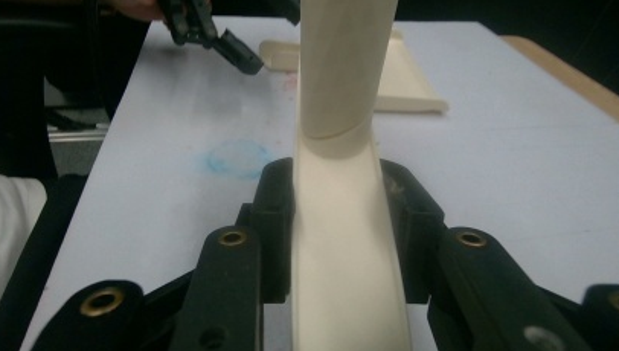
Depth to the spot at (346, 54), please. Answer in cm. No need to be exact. About 8cm.
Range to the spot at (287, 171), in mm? The camera is 101mm from the spot at (287, 171).
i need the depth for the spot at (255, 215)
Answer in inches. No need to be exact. Its depth is about 3in.
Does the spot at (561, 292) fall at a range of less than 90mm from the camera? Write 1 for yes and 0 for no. 0
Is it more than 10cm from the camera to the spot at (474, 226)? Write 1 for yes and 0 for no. 1
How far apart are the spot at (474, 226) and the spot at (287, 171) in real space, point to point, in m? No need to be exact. roughly 0.18m
